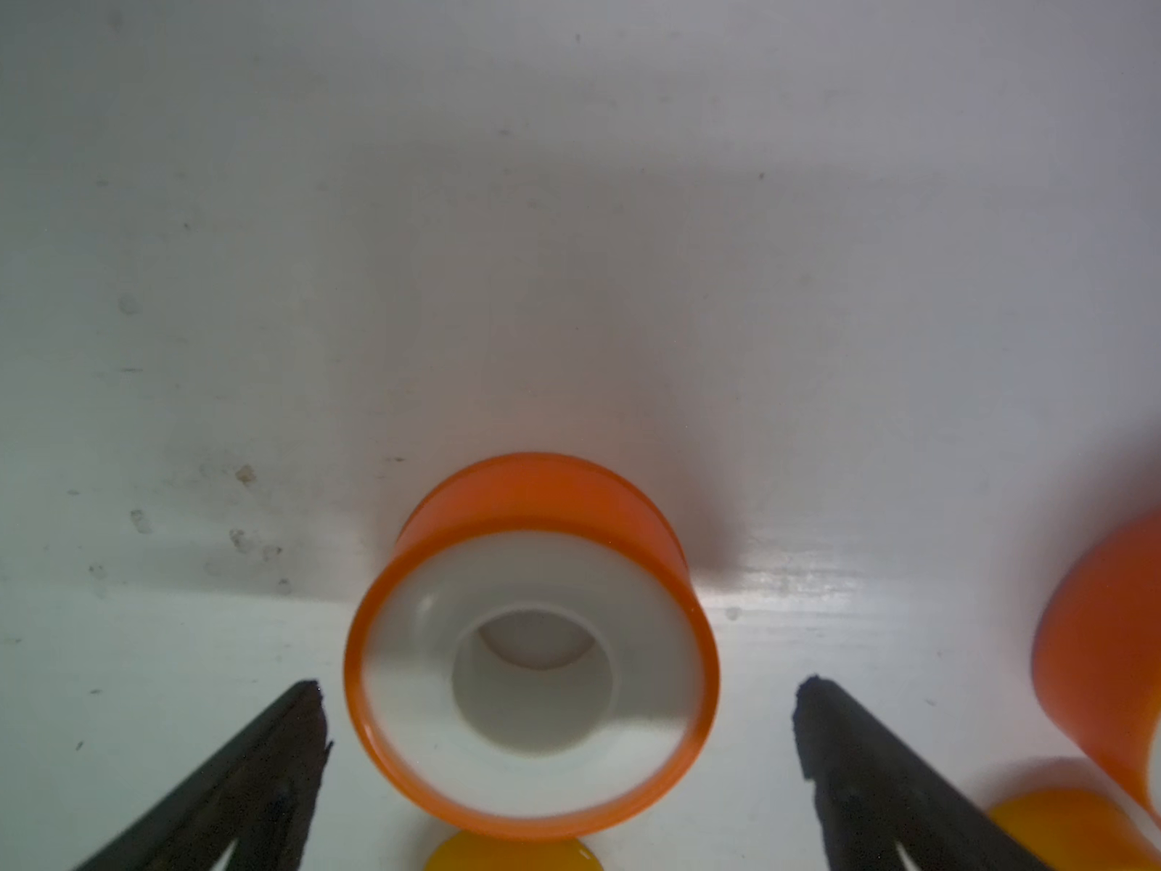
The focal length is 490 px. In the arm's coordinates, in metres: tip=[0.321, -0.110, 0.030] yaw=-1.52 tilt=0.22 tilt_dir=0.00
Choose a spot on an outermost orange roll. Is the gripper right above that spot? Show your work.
Outermost orange roll: pixel (577, 687)
Going straight down, the gripper lands at: (577, 696)
Gap right in the image ≈ 0.000 m
Gap up in the image ≈ -0.002 m
Image right, in the arm's axes = (cos(yaw), sin(yaw)) = (cos(-1.52), sin(-1.52)) = (0.051, -0.999)
Image up, in the arm's axes = (-sin(yaw), cos(yaw)) = (0.999, 0.051)
Move = gap right · image right + gap up · image up = 0.000 · (0.051, -0.999) + (-0.002) · (0.999, 0.051) = (-0.002, 0.000) m
Goal = tip + move = (0.321, -0.110) + (-0.002, 0.000) = (0.319, -0.110) m
Length of the move = √((-0.002)² + 0.000²) = 0.002 m
Lined up (within 0.02 m)? 0.002 < 0.02, so yes
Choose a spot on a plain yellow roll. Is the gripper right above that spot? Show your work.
Plain yellow roll: pixel (1075, 829)
Going straight down, the gripper lands at: (577, 696)
Gap right in the image ≈ 0.125 m
Gap up in the image ≈ -0.049 m
Image right, in the arm's axes = (cos(yaw), sin(yaw)) = (cos(-1.52), sin(-1.52)) = (0.051, -0.999)
Image up, in the arm's axes = (-sin(yaw), cos(yaw)) = (0.999, 0.051)
Move = gap right · image right + gap up · image up = 0.125 · (0.051, -0.999) + (-0.049) · (0.999, 0.051) = (-0.043, -0.127) m
Goal = tip + move = (0.321, -0.110) + (-0.043, -0.127) = (0.278, -0.237) m
Length of the move = √((-0.043)² + (-0.127)²) = 0.134 m
Lined up (within 0.02 m)? 0.134 ≥ 0.02, so no
